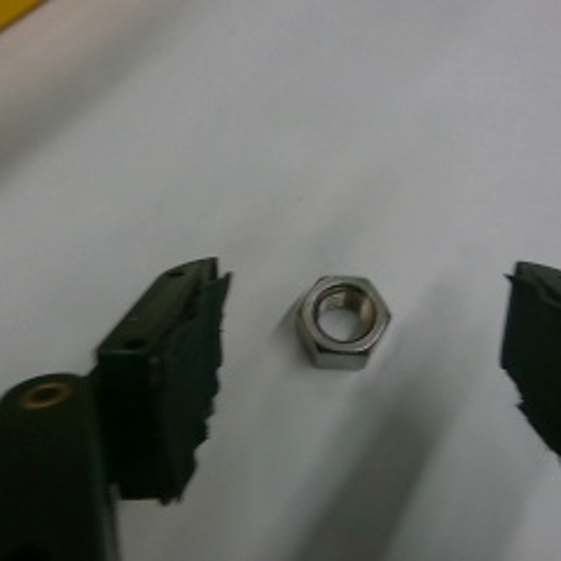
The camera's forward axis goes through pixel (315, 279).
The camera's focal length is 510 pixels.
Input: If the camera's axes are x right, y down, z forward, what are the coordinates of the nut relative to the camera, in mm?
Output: 6, 3, 126
